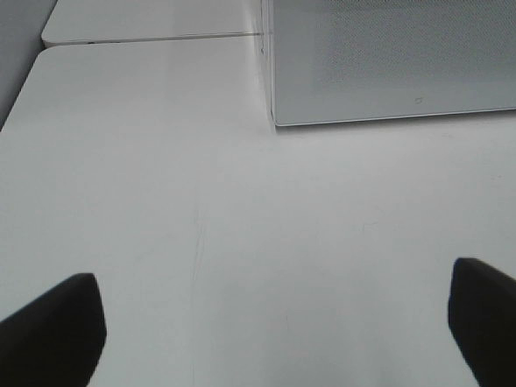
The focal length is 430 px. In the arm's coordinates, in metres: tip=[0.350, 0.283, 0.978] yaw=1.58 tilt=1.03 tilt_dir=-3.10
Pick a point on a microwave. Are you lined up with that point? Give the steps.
Microwave: at (413, 60)
Going straight down, the gripper lands: below the picture
Error right in the picture ≈ 0.141 m
Error up in the picture ≈ 0.351 m
Picture right, in the arm's axes = (cos(yaw), sin(yaw)) = (cos(1.58), sin(1.58)) = (-0.009, 1.000)
Picture up, in the arm's axes = (-sin(yaw), cos(yaw)) = (-1.000, -0.009)
Move = error right × picture right + error up × picture up = 0.141 × (-0.009, 1.000) + 0.351 × (-1.000, -0.009) = (-0.352, 0.138) m
Target = tip + move = (0.350, 0.283) + (-0.352, 0.138) = (-0.002, 0.421) m
Length of the move = √((-0.352)² + 0.138²) = 0.378 m
Lined up (within 0.02 m)? 0.378 ≥ 0.02, so no
